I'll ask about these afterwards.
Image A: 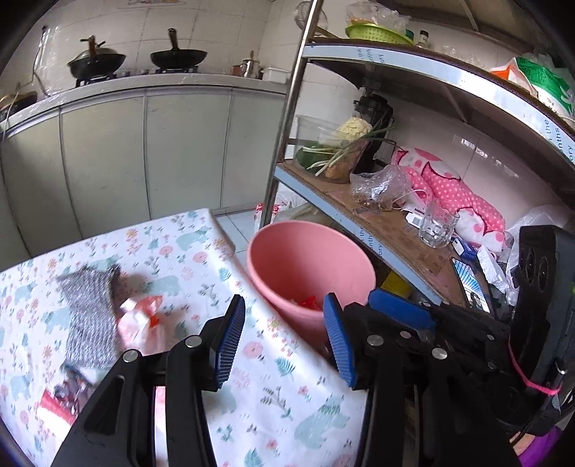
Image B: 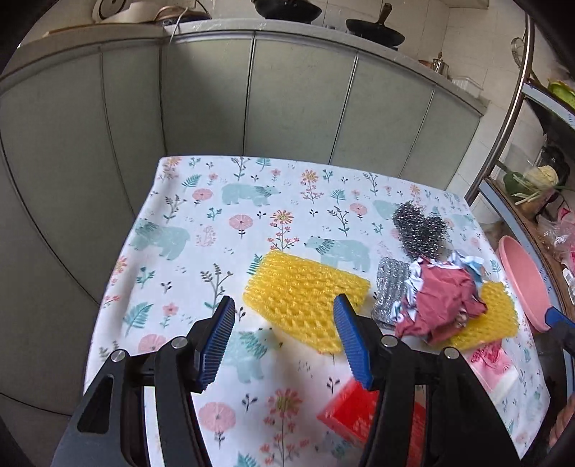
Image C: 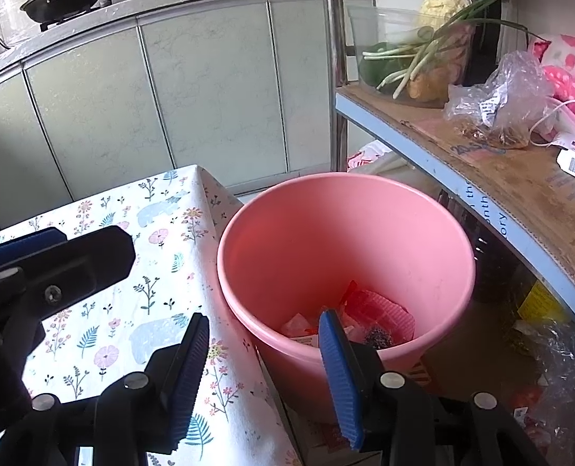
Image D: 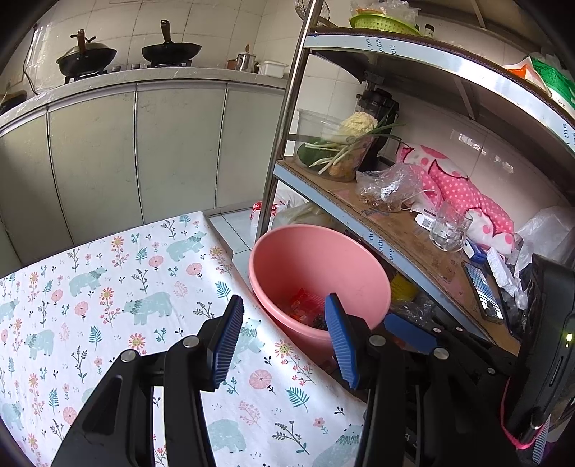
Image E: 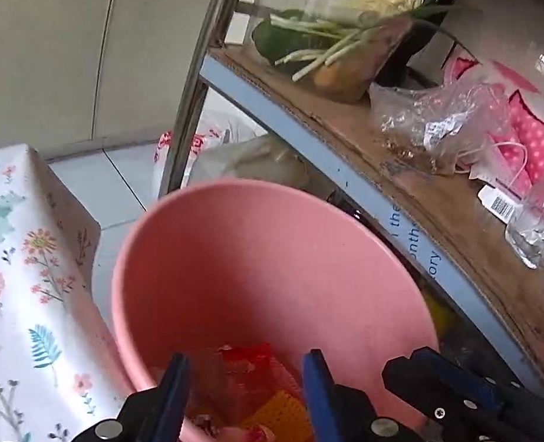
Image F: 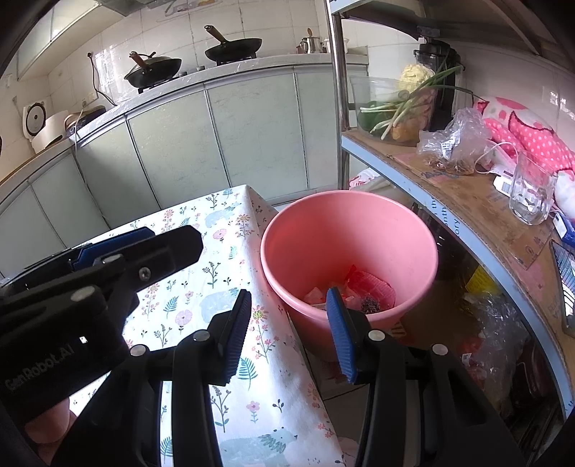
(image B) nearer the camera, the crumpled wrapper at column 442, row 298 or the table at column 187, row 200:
crumpled wrapper
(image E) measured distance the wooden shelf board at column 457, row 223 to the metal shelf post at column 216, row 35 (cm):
39.5
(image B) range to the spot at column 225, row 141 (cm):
86.7
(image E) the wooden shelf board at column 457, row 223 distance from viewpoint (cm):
32.1
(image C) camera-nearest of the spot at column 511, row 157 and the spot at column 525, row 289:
spot at column 511, row 157
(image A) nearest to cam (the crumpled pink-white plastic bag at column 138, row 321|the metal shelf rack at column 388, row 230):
crumpled pink-white plastic bag
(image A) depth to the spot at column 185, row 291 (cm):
27.5
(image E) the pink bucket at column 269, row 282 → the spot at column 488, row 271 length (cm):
20.7
